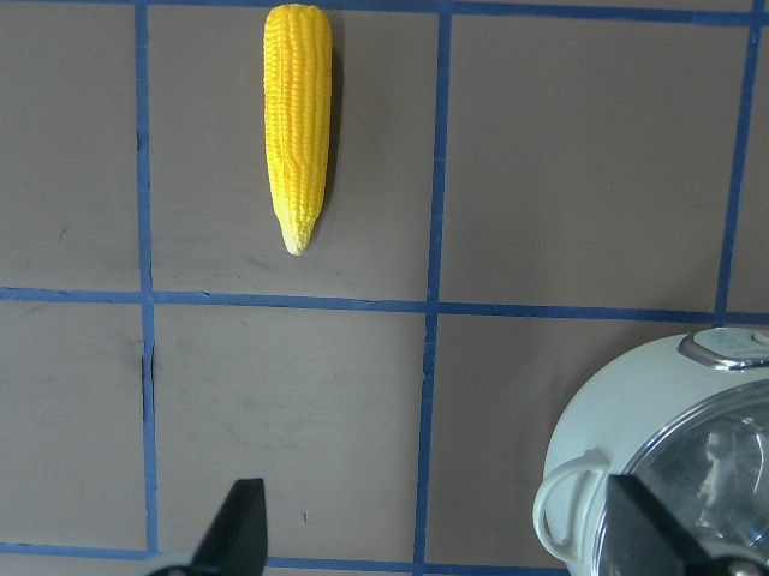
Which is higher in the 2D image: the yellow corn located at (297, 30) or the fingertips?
the yellow corn located at (297, 30)
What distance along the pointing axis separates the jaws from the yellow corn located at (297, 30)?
26.3 cm
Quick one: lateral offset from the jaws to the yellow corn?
left: 7.8 cm
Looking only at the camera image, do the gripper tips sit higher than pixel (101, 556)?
yes
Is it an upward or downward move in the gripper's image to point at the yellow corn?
up
